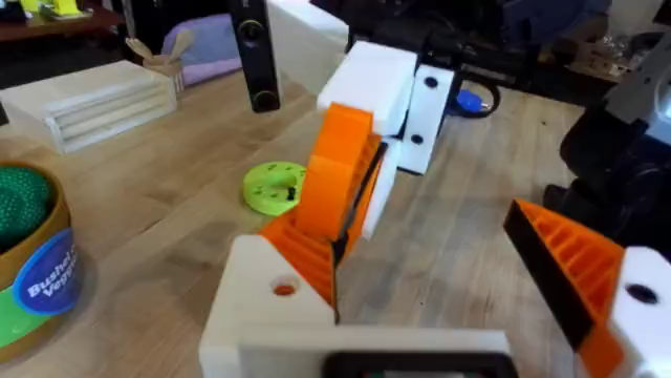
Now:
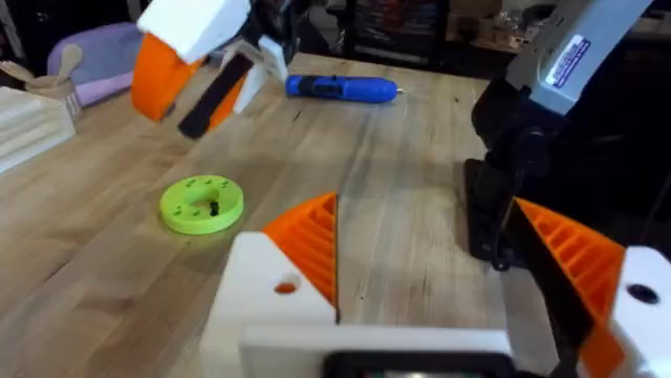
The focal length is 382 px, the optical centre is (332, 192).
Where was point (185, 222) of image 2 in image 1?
[263, 201]
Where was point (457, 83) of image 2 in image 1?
[546, 106]
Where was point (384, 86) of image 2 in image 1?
[468, 101]
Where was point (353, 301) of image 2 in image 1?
[412, 306]
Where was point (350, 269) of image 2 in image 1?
[413, 273]
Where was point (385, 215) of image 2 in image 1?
[454, 228]
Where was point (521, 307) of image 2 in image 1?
hidden
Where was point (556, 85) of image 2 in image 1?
[668, 118]
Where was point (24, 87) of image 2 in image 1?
[142, 63]
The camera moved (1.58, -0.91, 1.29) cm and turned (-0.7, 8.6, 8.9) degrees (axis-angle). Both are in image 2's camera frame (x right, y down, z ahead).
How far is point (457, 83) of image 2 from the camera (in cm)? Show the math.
Match in image 1: (546, 106)
Lens distortion: small
Without the rotation = (546, 106) rotated by (0.7, -8.6, -8.9) degrees = (462, 81)
Disparity in x = 462 − 457 = 5 px, too small to triangulate
Estimated depth ≈ 83.7 cm
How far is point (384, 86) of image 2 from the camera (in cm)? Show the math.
Match in image 1: (468, 101)
Lens distortion: small
Without the rotation = (468, 101) rotated by (0.7, -8.6, -8.9) degrees = (392, 85)
Disparity in x = 392 − 384 = 8 px, too small to triangulate
Estimated depth ≈ 69.8 cm
